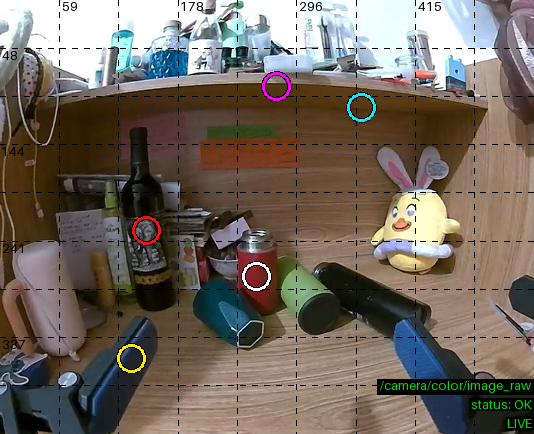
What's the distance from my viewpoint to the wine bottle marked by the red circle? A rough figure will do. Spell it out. forty centimetres
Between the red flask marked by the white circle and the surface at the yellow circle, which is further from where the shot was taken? the red flask marked by the white circle
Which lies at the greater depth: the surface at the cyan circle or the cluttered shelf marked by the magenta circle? the surface at the cyan circle
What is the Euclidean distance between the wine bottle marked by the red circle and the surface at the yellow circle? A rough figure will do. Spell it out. thirty-five centimetres
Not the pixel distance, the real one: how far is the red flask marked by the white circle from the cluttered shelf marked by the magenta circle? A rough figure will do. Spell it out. twenty-eight centimetres
